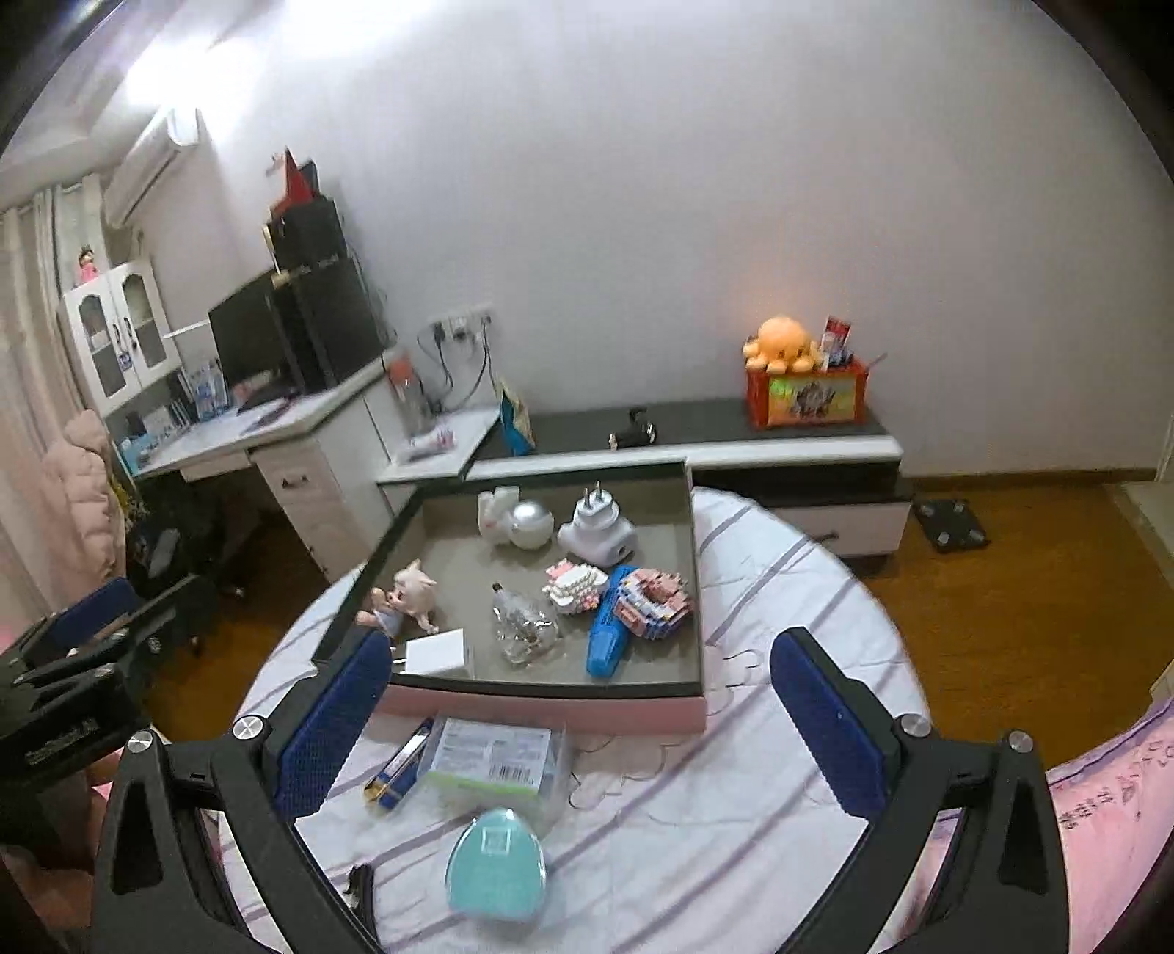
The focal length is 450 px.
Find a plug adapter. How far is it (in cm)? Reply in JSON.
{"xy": [599, 525], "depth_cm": 36.5}
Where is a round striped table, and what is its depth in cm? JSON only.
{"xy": [734, 808], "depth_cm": 20.2}
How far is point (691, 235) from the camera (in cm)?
106.4
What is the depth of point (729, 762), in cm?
22.7
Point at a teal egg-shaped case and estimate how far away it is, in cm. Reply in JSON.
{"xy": [497, 870], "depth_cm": 17.5}
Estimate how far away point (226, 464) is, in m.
1.122
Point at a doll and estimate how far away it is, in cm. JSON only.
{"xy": [408, 595], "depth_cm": 34.7}
